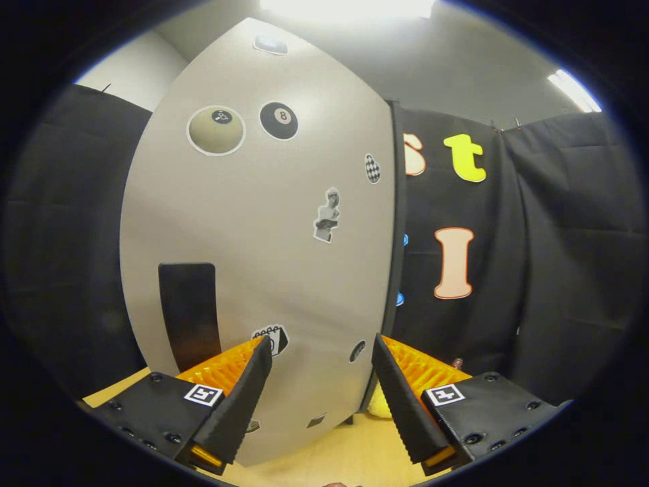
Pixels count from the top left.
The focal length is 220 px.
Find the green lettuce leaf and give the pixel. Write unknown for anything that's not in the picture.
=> unknown
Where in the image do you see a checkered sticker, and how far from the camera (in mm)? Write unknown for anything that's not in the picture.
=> [373, 168], 282mm
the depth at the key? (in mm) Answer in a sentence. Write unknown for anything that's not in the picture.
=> unknown
